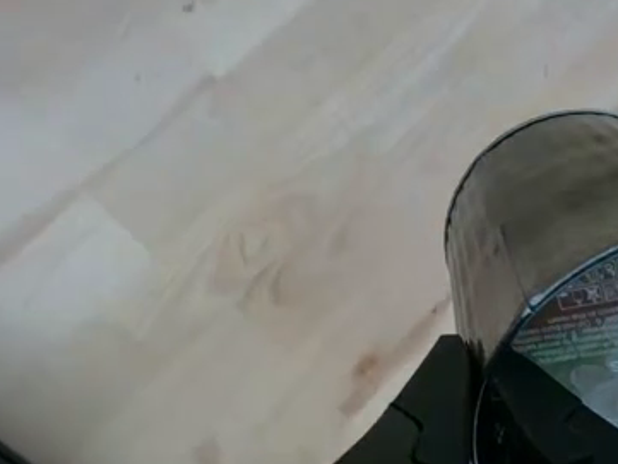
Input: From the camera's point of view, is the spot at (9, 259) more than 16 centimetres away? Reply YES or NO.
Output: YES
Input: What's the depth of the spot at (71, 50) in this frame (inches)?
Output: 12.3 inches, roughly.
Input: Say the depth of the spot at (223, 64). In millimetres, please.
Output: The camera is 325 millimetres from the spot at (223, 64).
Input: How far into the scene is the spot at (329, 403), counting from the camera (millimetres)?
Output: That's 339 millimetres.
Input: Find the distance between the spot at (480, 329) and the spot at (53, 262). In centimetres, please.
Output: approx 27.1 centimetres
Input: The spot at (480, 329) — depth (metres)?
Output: I'd estimate 0.091 metres.
